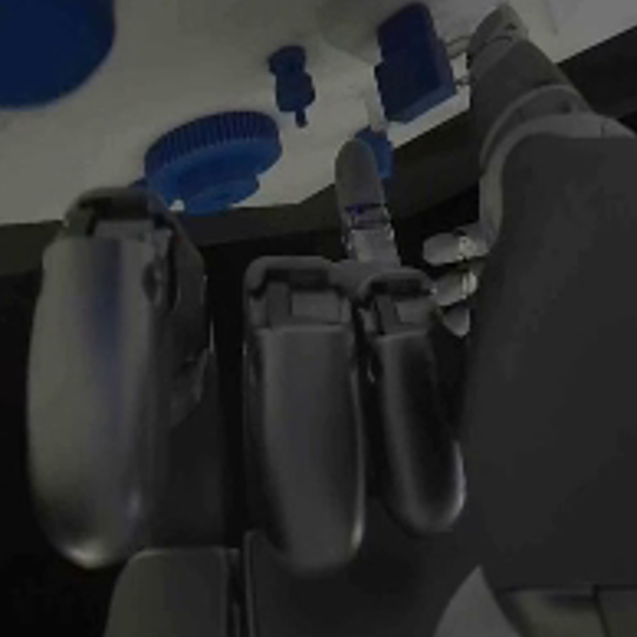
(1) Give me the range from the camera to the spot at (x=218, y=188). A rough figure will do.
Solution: 19 centimeters.
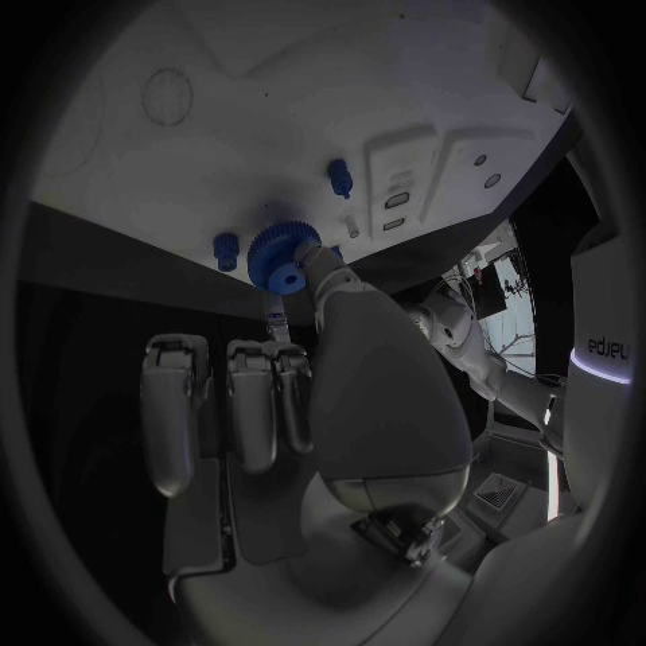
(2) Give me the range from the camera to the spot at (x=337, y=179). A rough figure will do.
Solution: 10 centimeters.
